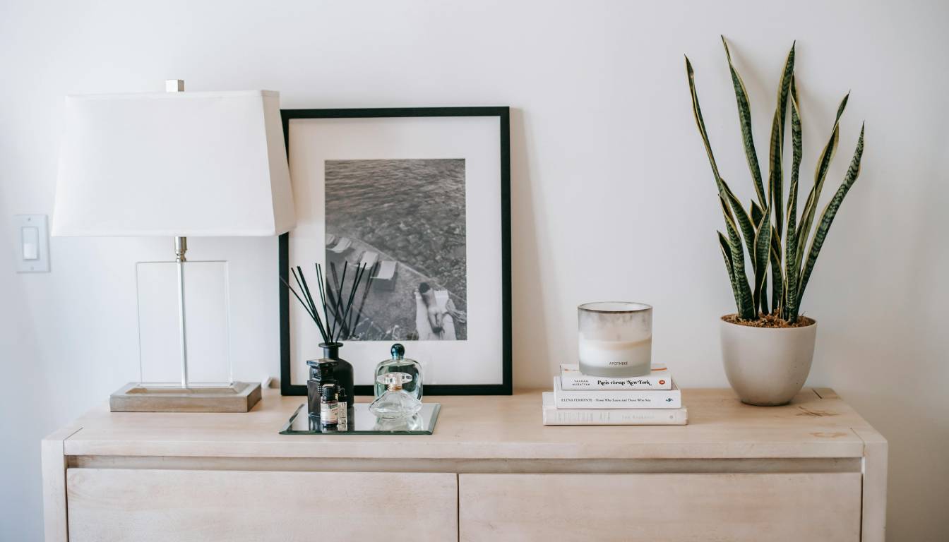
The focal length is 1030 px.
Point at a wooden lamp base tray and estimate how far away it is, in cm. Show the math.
Location: (185, 399)
Opposite edges: (109, 399), (259, 396)
Size in the image = sqrt((259 - 109)^2 + (399 - 396)^2) = 150 px
Real size: about 26.6 cm
Distance from the camera = focal length * real size / size in the image = 1030 * 26.6 / 150 = 182.7 cm
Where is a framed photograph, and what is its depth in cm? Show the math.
Location: (404, 241)
Opposite edges: (378, 110), (433, 392)
Size in the image = sqrt((433 - 378)^2 + (392 - 110)^2) = 287 px
Real size: about 53.7 cm
Distance from the camera = focal length * real size / size in the image = 1030 * 53.7 / 287 = 192.7 cm
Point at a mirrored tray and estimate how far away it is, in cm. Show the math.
Location: (367, 421)
Opposite edges: (284, 425), (438, 418)
Size in the image = sqrt((438 - 284)^2 + (425 - 418)^2) = 154 px
Real size: about 26.0 cm
Distance from the camera = focal length * real size / size in the image = 1030 * 26.0 / 154 = 173.9 cm
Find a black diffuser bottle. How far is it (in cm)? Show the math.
Location: (332, 327)
Opposite edges: (317, 424), (334, 263)
Size in the image = sqrt((334 - 317)^2 + (424 - 263)^2) = 162 px
Real size: about 30.3 cm
Distance from the camera = focal length * real size / size in the image = 1030 * 30.3 / 162 = 192.6 cm
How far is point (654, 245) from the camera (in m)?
1.930
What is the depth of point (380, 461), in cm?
167.1
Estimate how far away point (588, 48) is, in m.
1.905
